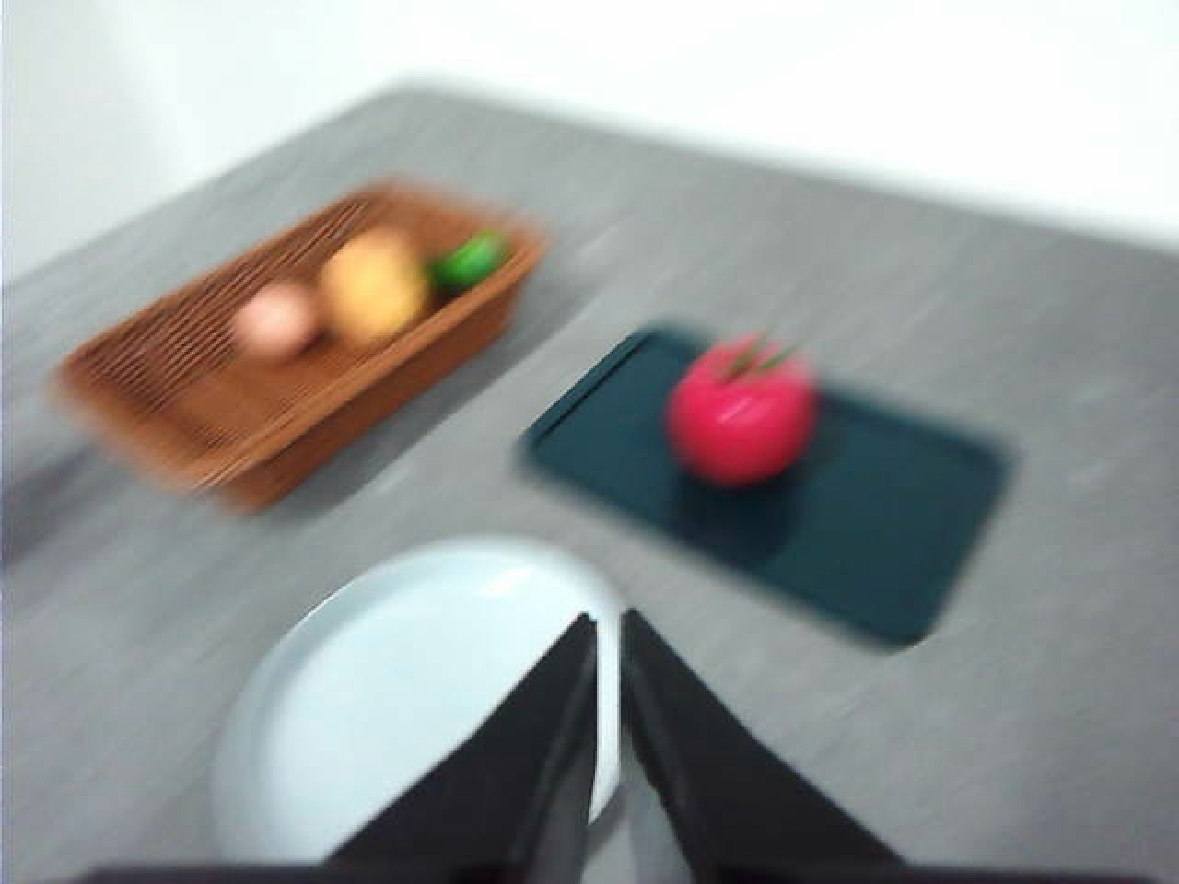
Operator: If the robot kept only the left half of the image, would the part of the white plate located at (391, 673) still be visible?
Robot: yes
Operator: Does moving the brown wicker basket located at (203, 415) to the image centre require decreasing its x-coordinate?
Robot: no
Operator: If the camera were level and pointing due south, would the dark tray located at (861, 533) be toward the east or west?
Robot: west
